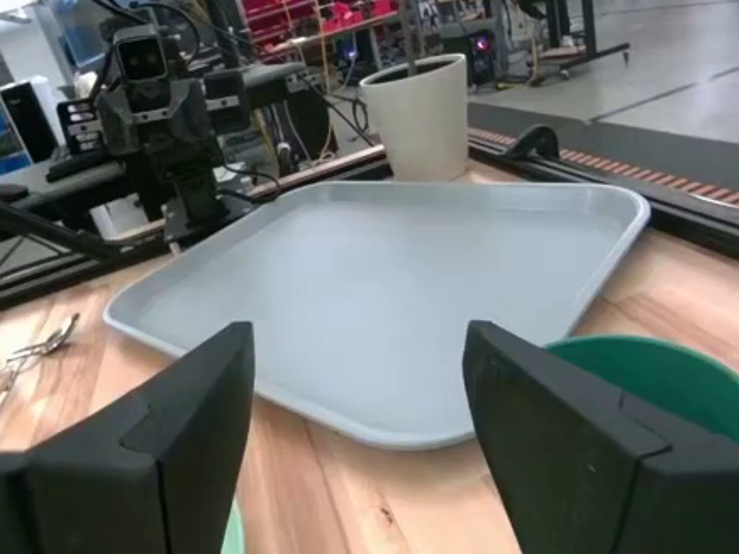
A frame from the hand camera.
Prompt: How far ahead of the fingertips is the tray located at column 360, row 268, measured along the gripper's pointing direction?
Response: Around 40.7 centimetres

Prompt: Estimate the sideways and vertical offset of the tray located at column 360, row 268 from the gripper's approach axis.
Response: 3.9 centimetres right, 14.9 centimetres down

